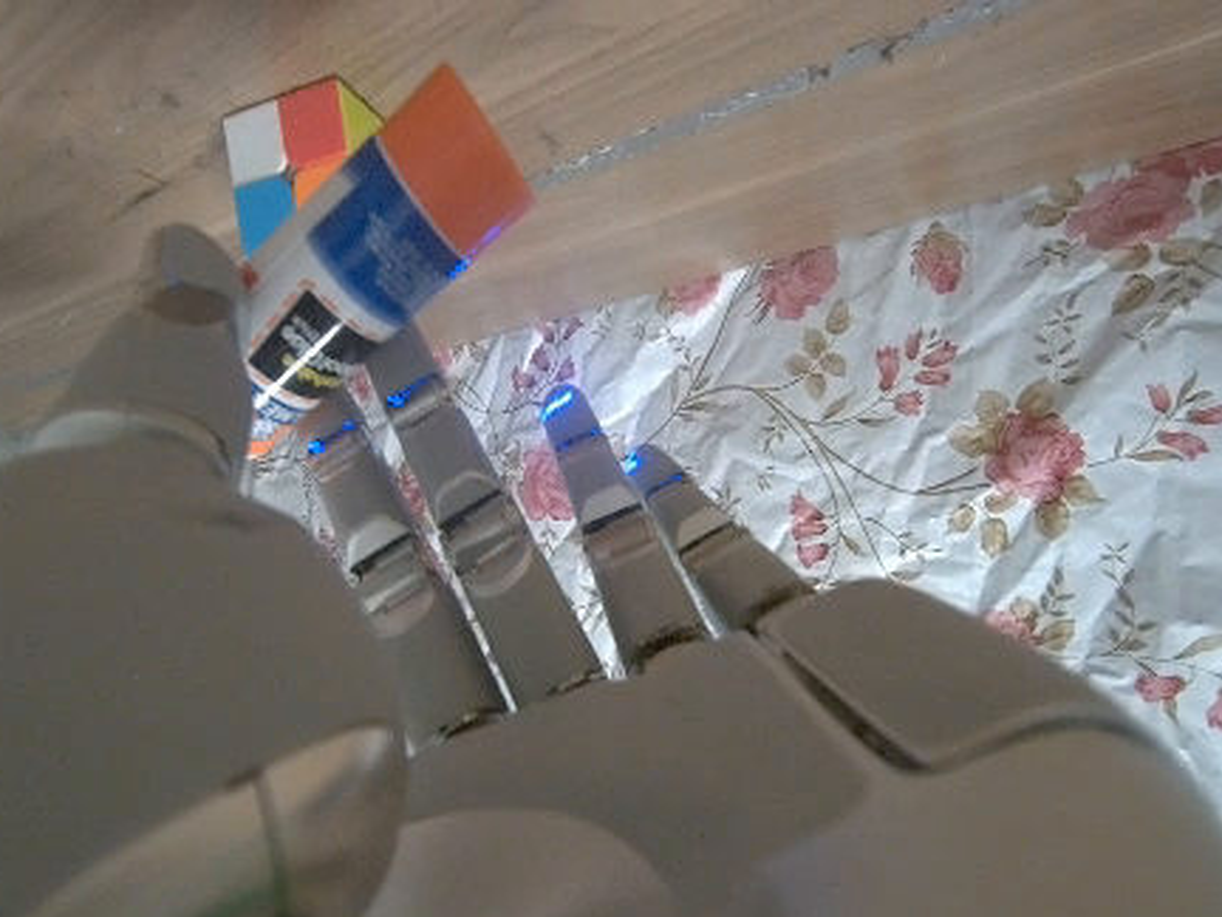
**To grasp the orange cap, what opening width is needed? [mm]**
About 16 mm

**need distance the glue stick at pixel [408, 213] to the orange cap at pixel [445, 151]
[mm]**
About 11 mm

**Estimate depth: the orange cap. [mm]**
About 106 mm

